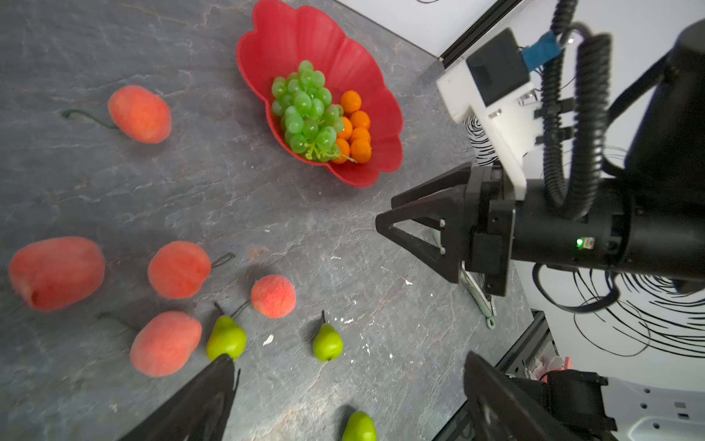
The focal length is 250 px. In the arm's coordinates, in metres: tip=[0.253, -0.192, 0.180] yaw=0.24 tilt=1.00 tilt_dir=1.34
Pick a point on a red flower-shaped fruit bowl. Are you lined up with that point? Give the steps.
Red flower-shaped fruit bowl: pixel (305, 34)
Spot straight below the gripper: (243, 347)
Error right in the picture ≈ 0.025 m
Error up in the picture ≈ 0.379 m
Picture right, in the arm's axes = (cos(yaw), sin(yaw)) = (cos(0.24), sin(0.24)) = (0.971, 0.238)
Picture up, in the arm's axes = (-sin(yaw), cos(yaw)) = (-0.238, 0.971)
Move = error right · picture right + error up · picture up = 0.025 · (0.971, 0.238) + 0.379 · (-0.238, 0.971) = (-0.066, 0.374) m
New position = tip + move = (0.253, -0.192) + (-0.066, 0.374) = (0.187, 0.182) m
Distance to move = √((-0.066)² + 0.374²) = 0.380 m
Lined up (within 0.02 m)? 0.380 ≥ 0.02, so no
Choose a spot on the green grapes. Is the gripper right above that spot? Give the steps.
Green grapes: pixel (305, 107)
Spot straight below the gripper: (243, 347)
Error right in the picture ≈ 0.018 m
Error up in the picture ≈ 0.216 m
Picture right, in the arm's axes = (cos(yaw), sin(yaw)) = (cos(0.24), sin(0.24)) = (0.971, 0.238)
Picture up, in the arm's axes = (-sin(yaw), cos(yaw)) = (-0.238, 0.971)
Move = error right · picture right + error up · picture up = 0.018 · (0.971, 0.238) + 0.216 · (-0.238, 0.971) = (-0.034, 0.214) m
New position = tip + move = (0.253, -0.192) + (-0.034, 0.214) = (0.219, 0.022) m
Distance to move = √((-0.034)² + 0.214²) = 0.217 m
Lined up (within 0.02 m)? 0.217 ≥ 0.02, so no
